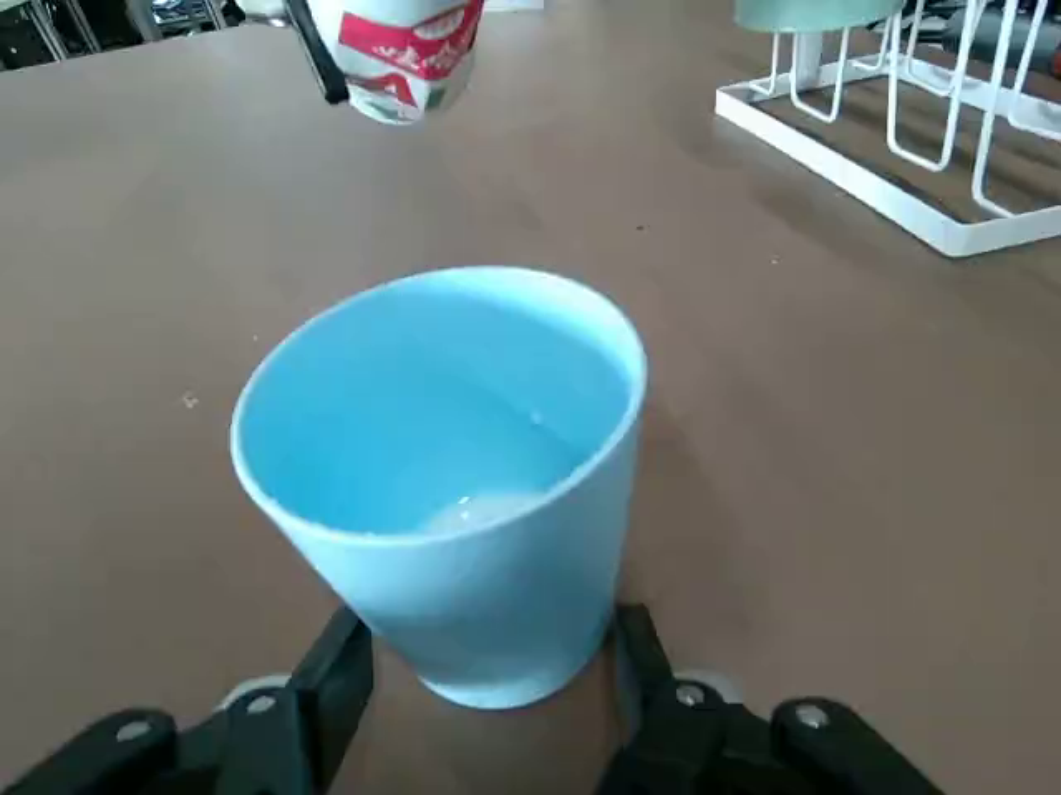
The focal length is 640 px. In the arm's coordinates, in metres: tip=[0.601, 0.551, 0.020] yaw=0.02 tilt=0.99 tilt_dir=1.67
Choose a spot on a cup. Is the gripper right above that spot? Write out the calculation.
Cup: at (450, 481)
Where the gripper would land: (505, 652)
Gap right in the image ≈ -0.012 m
Gap up in the image ≈ 0.036 m
Image right, in the arm's axes = (cos(yaw), sin(yaw)) = (cos(0.02), sin(0.02)) = (1.000, 0.020)
Image up, in the arm's axes = (-sin(yaw), cos(yaw)) = (-0.020, 1.000)
Move = gap right × image right + gap up × image up = -0.012 × (1.000, 0.020) + 0.036 × (-0.020, 1.000) = (-0.013, 0.036) m
Target = tip + move = (0.601, 0.551) + (-0.013, 0.036) = (0.588, 0.587) m
Distance to move = √((-0.013)² + 0.036²) = 0.038 m
Lined up (within 0.02 m)? 0.038 ≥ 0.02, so no
